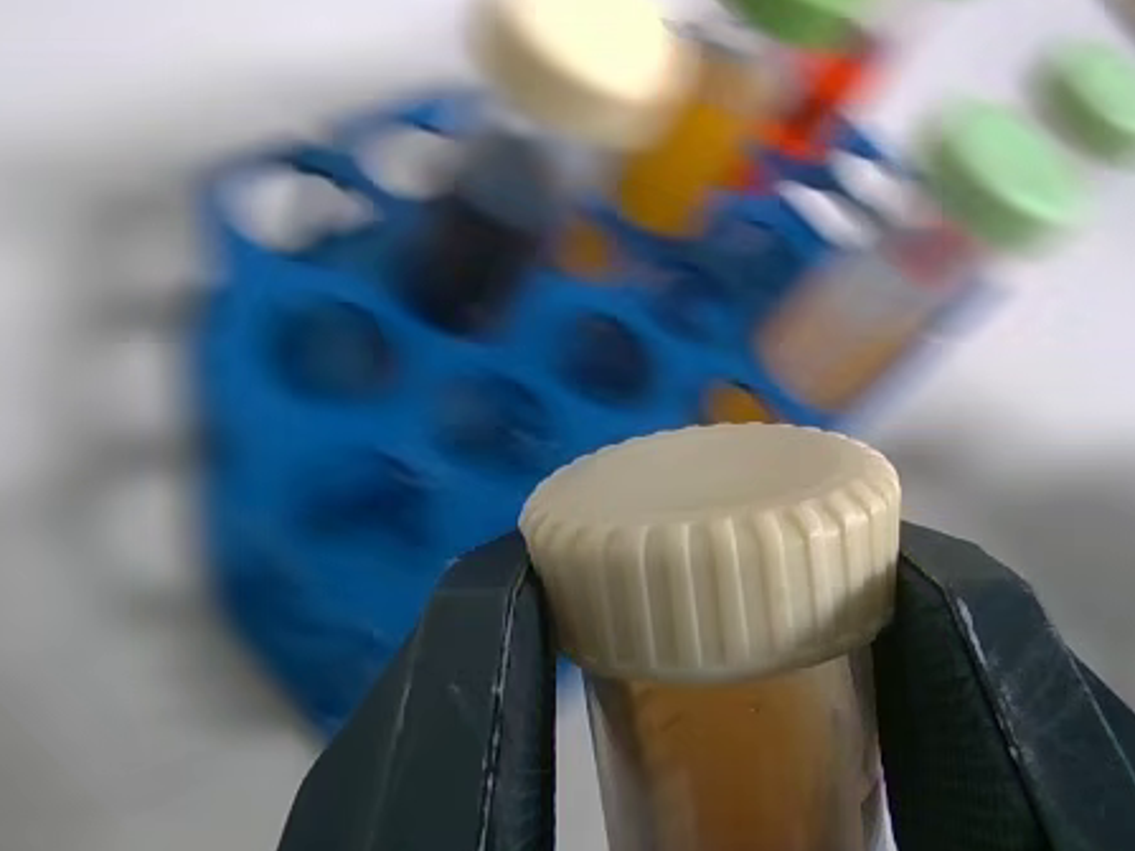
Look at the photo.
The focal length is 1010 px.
(1) Please tell me the depth of the cream cap @ <575, 44> as seen from the camera. Report lengths in centimeters. Return JSON.
Solution: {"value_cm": 17}
(2) Please work out how wide the pale green cap @ <999, 174> is. Report lengths in centimeters. Return JSON.
Solution: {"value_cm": 4}
(3) Who is nearer to the camera, the pale green cap @ <999, 174> or the cream-capped brown tube @ <714, 560>? Return JSON.
Solution: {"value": "cream-capped brown tube"}
